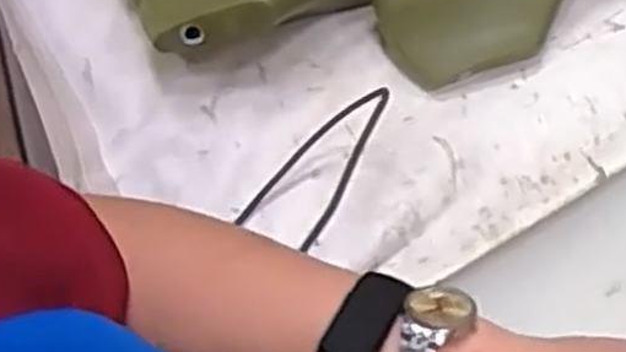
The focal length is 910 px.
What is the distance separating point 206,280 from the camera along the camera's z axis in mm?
392

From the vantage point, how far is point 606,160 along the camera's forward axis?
0.633 m

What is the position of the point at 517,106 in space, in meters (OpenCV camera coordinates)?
(0.153, -0.052, 0.667)

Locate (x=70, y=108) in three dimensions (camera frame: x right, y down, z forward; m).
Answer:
(-0.187, -0.054, 0.748)

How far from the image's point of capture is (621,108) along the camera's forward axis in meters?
0.651

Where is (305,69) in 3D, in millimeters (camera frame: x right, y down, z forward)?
(-6, -82, 705)

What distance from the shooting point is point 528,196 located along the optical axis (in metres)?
0.627

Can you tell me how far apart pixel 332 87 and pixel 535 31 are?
16.2 centimetres

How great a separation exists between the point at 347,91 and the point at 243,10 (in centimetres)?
10.8

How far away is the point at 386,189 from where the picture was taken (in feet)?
2.101

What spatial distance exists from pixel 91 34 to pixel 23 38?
65 mm

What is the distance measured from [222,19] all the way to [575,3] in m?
0.280

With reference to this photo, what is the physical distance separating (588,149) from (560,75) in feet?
0.220

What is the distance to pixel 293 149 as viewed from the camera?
0.666 m

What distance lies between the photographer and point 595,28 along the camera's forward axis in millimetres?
692

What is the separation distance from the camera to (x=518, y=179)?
25.01 inches

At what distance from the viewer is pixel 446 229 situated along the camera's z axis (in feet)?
2.073

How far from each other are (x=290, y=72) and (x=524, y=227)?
0.218m
